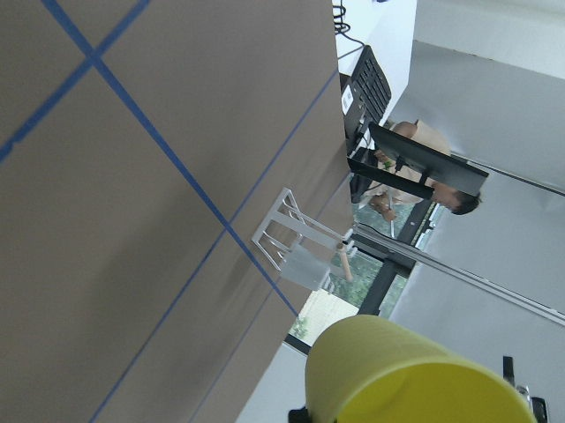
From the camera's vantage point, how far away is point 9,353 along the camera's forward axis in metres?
0.42

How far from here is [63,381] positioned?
1.679 ft

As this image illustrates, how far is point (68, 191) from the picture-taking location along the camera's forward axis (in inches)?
15.96

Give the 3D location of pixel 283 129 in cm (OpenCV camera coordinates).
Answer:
(0.2, -15.2, 74.1)

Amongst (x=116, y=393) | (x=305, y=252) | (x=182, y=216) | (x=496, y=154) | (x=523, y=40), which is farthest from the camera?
(x=496, y=154)

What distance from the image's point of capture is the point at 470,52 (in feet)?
7.11

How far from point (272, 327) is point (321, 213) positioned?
36.7cm

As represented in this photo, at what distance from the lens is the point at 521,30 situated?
2140 mm

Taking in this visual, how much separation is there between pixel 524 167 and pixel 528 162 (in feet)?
0.21

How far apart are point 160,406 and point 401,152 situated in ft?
2.81

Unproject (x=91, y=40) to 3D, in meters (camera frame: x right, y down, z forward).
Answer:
(-0.168, -0.153, 0.360)

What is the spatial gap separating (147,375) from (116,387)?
74 millimetres

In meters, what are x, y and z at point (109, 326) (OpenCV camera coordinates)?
(-0.231, 0.150, 0.545)

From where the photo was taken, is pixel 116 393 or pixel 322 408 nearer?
pixel 322 408

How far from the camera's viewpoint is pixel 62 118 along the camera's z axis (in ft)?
1.20

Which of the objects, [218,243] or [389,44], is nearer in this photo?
[218,243]

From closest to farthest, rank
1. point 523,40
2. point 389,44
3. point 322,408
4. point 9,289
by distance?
point 322,408, point 9,289, point 389,44, point 523,40

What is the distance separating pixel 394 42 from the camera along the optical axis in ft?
4.51

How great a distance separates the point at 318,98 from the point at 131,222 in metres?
0.47

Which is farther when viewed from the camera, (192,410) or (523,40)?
(523,40)

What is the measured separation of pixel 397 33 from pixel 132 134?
119.2 centimetres

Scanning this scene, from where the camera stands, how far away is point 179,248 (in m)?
0.61

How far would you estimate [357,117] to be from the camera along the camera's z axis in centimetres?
118.6
